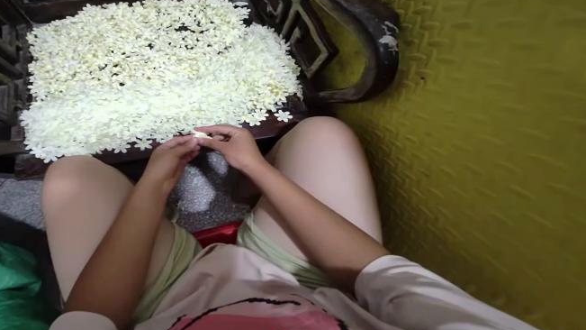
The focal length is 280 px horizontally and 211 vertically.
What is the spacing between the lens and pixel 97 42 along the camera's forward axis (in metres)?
0.467

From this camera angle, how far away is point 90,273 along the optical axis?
0.970ft

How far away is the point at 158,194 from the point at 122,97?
242 millimetres

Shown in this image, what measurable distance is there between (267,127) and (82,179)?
0.351 meters

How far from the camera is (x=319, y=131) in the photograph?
473mm

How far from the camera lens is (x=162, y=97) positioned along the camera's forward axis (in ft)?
1.513

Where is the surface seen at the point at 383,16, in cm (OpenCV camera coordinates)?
(11.6, -25.0, 36.8)

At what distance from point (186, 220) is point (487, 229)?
65.8cm

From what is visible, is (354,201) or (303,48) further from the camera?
(303,48)

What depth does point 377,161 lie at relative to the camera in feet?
1.766

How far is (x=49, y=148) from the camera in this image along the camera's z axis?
0.426 m

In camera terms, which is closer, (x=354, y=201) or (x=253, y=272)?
(x=253, y=272)

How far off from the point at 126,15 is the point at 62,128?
361 millimetres

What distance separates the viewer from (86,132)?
16.74 inches

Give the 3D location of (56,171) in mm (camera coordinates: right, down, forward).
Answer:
(-327, 22, 339)

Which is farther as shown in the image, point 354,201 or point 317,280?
point 354,201

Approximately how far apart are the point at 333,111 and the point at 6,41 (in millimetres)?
686

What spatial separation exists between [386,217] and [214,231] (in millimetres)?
297

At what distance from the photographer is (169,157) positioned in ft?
1.257

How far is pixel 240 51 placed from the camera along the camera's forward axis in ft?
1.775

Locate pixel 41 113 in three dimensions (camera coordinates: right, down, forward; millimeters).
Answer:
(-427, -106, 384)
